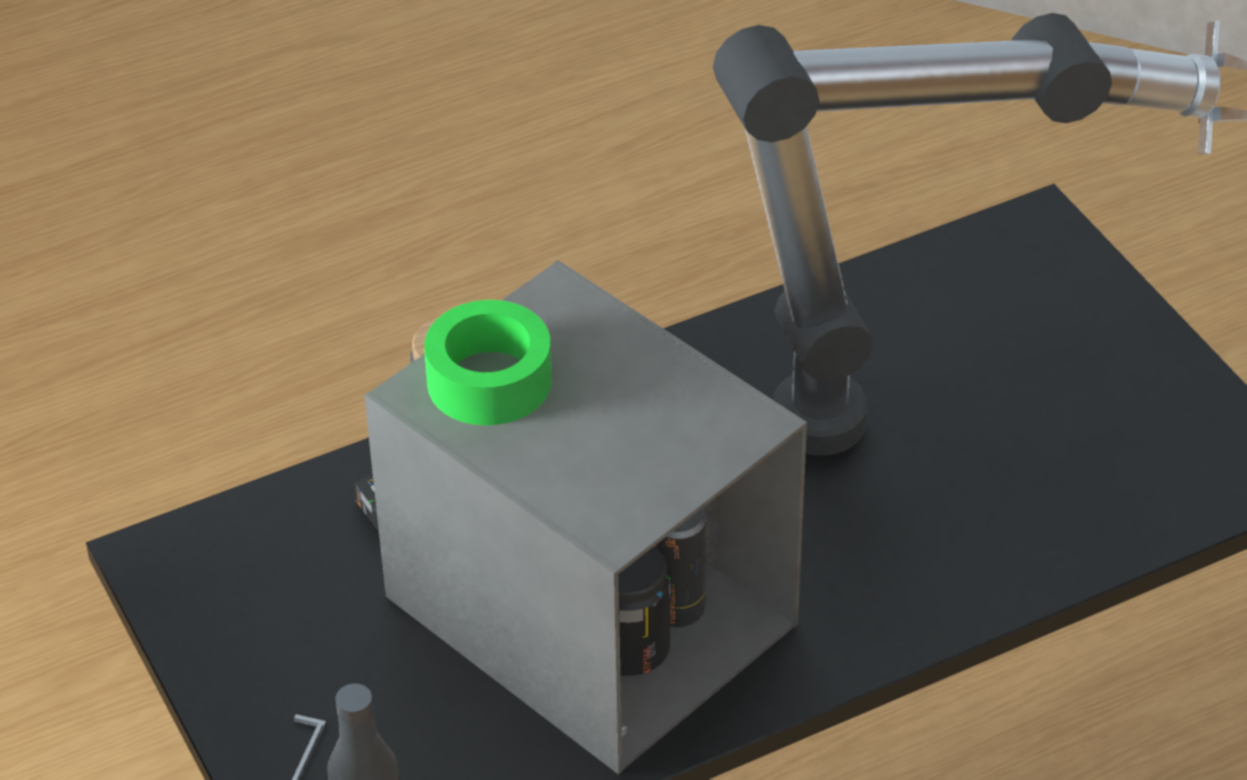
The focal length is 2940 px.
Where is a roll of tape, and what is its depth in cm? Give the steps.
Location: (488, 388)
Edges: (426, 362), (550, 362)
Apparent size = 550 - 426 = 124 px
Actual size ≈ 11.1 cm
Distance = focal length · actual size / apparent size = 2940 · 11.1 / 124 = 263.2 cm
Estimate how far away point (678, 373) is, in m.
2.667
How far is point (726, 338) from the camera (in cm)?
309.6
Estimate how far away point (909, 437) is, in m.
2.990
